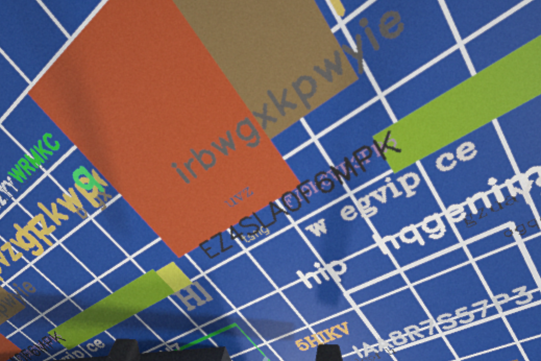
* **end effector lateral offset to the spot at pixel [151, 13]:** Left: 1.6 cm
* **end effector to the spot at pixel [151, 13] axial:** 1.4 cm
